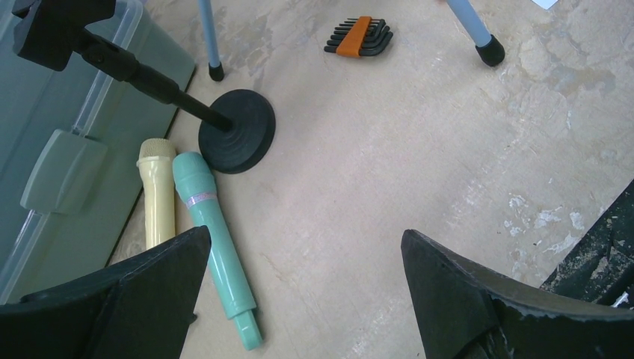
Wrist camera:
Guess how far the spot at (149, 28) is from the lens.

383 mm

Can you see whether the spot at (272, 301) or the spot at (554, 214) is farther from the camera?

The spot at (272, 301)

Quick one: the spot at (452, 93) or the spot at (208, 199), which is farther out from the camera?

The spot at (208, 199)

